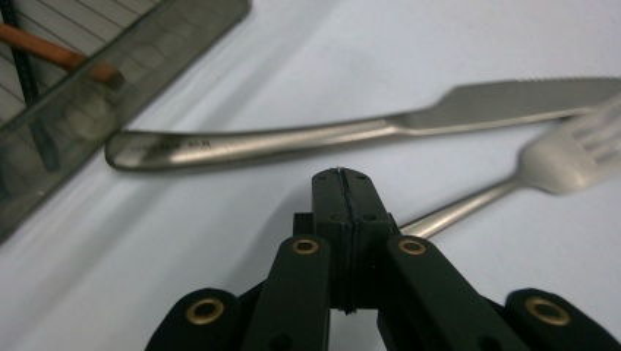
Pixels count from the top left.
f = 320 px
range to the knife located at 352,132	124 mm
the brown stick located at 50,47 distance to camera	122 mm
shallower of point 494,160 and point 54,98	point 54,98
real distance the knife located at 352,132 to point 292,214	39 mm
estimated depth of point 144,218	113 mm
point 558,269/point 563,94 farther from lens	point 563,94
